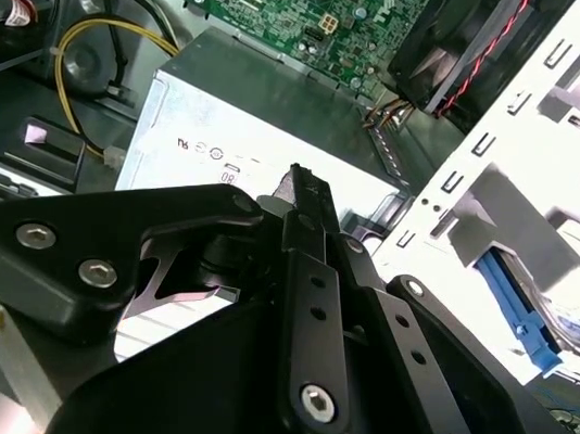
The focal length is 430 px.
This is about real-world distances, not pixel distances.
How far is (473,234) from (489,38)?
25.3 centimetres

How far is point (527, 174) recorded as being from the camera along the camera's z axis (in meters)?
0.388

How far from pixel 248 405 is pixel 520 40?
186mm

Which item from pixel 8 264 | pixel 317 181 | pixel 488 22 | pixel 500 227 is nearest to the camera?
pixel 8 264

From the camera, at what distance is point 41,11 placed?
291mm

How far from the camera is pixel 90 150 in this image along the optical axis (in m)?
0.280

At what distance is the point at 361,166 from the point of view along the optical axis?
225 mm

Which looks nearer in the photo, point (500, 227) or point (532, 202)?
point (500, 227)

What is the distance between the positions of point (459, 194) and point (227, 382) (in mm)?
171

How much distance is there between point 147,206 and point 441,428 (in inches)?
2.91

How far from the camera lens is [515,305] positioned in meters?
0.335

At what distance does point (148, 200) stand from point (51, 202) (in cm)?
2.2

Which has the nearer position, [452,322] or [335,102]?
[452,322]

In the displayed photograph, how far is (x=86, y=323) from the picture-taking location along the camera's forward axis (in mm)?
70

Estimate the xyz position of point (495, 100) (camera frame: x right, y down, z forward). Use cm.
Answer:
(8.8, -5.0, 18.8)

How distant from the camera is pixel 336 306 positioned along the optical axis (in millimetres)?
91

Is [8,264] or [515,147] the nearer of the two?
[8,264]

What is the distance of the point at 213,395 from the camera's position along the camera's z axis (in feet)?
0.222

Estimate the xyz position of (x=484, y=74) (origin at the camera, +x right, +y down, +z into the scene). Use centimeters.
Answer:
(8.7, -6.4, 19.5)

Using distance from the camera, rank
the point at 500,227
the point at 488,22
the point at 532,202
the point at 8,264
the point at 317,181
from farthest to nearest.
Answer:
the point at 532,202 > the point at 500,227 > the point at 488,22 > the point at 317,181 > the point at 8,264

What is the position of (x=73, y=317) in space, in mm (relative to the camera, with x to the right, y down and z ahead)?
(-36, 17, 69)

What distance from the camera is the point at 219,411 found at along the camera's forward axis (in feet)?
0.214
